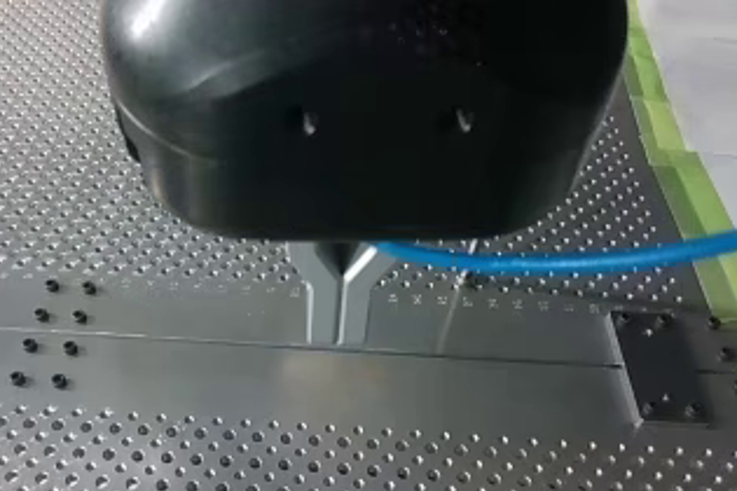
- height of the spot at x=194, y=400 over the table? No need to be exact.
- Approx. 0.00m.
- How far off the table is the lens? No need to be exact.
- Approx. 0.44m.
